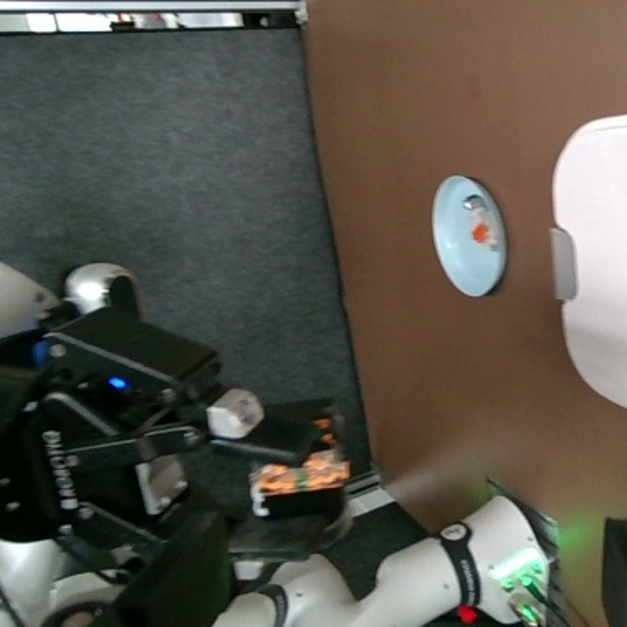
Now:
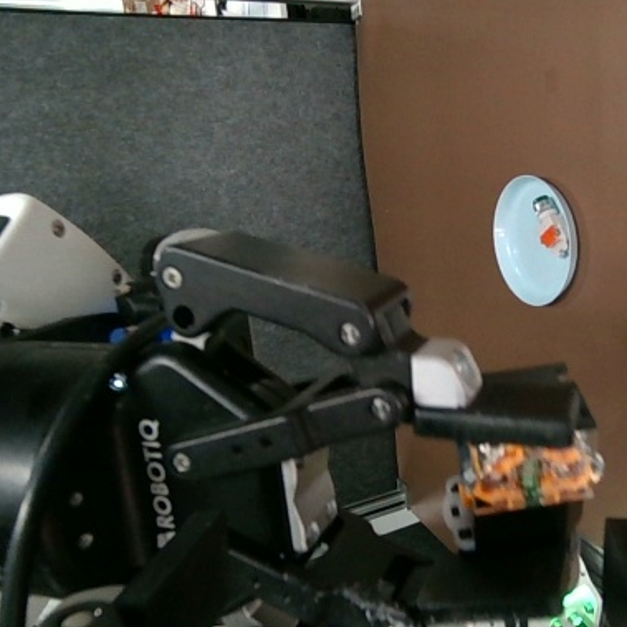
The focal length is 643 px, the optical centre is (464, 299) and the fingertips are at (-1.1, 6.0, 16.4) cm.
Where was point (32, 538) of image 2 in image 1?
out of view
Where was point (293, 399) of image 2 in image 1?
[140, 426]
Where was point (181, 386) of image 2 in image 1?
[71, 412]
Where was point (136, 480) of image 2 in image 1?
[44, 466]
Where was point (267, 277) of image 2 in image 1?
[117, 356]
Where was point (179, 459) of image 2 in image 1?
[71, 458]
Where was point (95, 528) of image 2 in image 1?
[18, 498]
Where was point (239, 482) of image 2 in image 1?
[111, 473]
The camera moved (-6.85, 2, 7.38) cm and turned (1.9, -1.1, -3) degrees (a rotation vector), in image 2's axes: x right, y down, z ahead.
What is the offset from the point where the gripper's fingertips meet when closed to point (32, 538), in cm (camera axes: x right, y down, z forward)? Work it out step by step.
In image 1: out of view, so can't triangulate
Depth by eye ~ 15.6 cm
Right of the camera ~ -10.6 cm
Down from the camera ~ 5.9 cm
Offset = (right, down, depth) - fingertips = (-10.6, 5.9, 15.6) - (-1.1, 6.0, 16.4) = (-9.5, -0.1, -0.8) cm
Is that point where the fingertips would close? no
